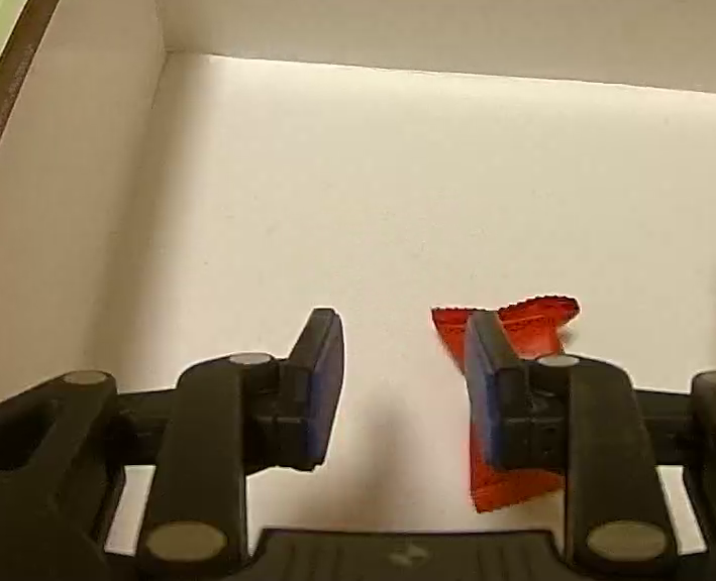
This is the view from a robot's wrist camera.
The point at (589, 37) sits 30 centimetres from the camera.
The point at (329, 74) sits 32 centimetres from the camera.
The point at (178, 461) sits 8 centimetres from the camera.
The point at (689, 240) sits 29 centimetres from the camera.
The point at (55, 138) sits 20 centimetres from the camera.
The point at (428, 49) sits 31 centimetres from the camera.
